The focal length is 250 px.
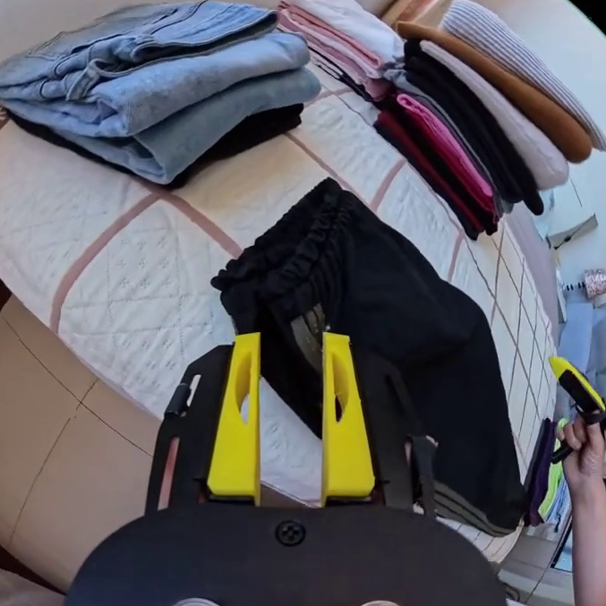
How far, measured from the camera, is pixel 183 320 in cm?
18.8

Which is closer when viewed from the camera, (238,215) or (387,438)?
(387,438)

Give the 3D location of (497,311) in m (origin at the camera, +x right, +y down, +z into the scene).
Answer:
(0.443, 0.005, 0.478)

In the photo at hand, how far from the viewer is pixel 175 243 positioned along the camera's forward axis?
193 mm

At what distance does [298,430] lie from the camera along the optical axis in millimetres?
215

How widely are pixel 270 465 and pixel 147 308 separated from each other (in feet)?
0.590

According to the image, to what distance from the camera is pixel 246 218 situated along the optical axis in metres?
0.228

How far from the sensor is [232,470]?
0.190ft

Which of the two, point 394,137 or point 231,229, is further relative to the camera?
point 394,137

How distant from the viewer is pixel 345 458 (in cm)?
6.3

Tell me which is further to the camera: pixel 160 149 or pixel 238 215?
pixel 238 215

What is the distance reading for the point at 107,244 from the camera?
0.555 ft

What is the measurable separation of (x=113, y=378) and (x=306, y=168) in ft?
1.012

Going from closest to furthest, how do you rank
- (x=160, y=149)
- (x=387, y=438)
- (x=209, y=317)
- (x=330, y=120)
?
(x=387, y=438) < (x=160, y=149) < (x=209, y=317) < (x=330, y=120)

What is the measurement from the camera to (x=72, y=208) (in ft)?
0.523

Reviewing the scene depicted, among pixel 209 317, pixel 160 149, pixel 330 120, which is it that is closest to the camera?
pixel 160 149

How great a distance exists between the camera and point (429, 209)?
40.1 centimetres

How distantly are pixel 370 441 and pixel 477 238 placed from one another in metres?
0.557

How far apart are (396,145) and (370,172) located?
134 millimetres

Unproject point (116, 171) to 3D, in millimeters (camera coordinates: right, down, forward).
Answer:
(-173, -135, 184)

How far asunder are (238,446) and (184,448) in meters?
0.017

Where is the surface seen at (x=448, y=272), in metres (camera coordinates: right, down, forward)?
(0.243, -0.057, 0.384)

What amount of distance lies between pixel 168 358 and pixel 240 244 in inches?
4.55
